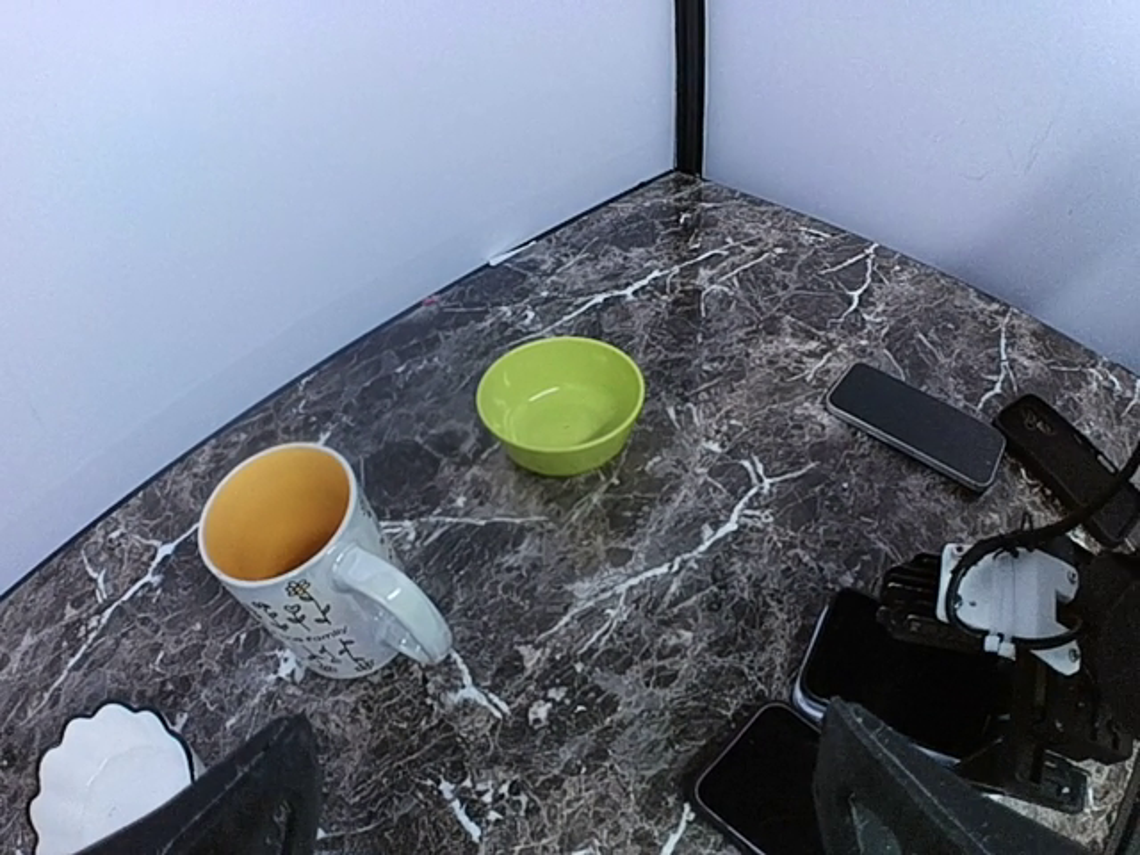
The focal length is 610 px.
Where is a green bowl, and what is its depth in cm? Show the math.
Position in the image: (560, 401)
Endpoints: (478, 406), (642, 406)
Span in the image = 642 - 478 = 164 px
True span ≈ 11.1 cm
Depth = focal length * true span / span in the image = 610 * 11.1 / 164 = 41.3 cm
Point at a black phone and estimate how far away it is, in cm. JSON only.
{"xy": [944, 699], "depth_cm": 27.0}
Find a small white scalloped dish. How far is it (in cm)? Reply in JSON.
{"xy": [116, 766], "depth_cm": 27.4}
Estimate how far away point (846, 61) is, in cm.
57.2
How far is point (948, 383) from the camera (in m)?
0.454
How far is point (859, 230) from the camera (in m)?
0.698
